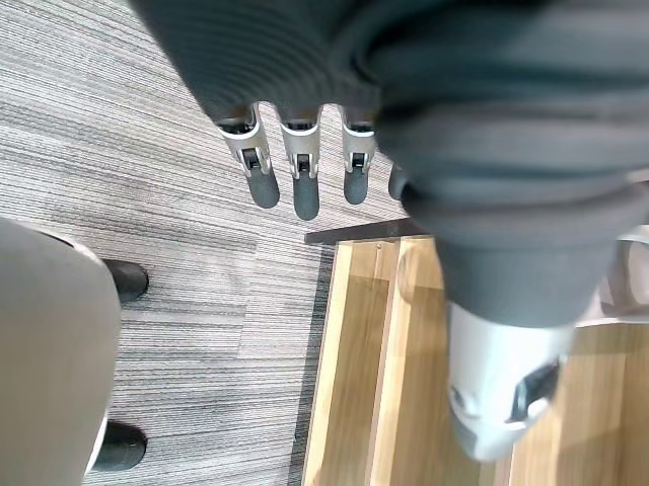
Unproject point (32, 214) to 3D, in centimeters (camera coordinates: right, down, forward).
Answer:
(-43.0, -5.5, 43.9)

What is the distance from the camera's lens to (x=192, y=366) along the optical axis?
542mm

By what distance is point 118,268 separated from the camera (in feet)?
1.479

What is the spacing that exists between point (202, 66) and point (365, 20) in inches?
1.67

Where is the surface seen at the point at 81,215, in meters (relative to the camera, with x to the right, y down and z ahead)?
(-0.380, -0.057, 0.466)

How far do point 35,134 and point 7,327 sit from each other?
0.445 metres

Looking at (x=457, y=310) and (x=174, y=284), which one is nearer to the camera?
(x=457, y=310)

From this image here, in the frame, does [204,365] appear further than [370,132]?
Yes

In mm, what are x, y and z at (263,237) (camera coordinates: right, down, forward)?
(-137, -29, 603)

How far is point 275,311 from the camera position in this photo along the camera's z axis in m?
0.617

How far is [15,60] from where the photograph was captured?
0.425m

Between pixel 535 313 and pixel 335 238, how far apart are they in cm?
47.7

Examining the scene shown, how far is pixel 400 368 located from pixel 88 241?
1.631 feet

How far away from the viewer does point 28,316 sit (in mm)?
164

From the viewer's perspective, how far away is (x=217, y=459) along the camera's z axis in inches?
22.28

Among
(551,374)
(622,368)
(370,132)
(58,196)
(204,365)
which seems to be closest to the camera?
(551,374)

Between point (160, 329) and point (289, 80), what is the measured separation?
55.1 cm

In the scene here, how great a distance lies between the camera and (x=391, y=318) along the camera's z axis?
0.409 metres

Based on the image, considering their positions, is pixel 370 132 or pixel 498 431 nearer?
pixel 498 431

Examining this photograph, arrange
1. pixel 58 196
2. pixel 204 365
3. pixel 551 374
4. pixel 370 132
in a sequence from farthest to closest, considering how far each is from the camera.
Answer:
pixel 204 365 → pixel 58 196 → pixel 370 132 → pixel 551 374

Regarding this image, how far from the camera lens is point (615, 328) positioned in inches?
12.70

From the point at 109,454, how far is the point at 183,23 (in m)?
0.614

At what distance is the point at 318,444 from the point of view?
55.3 cm
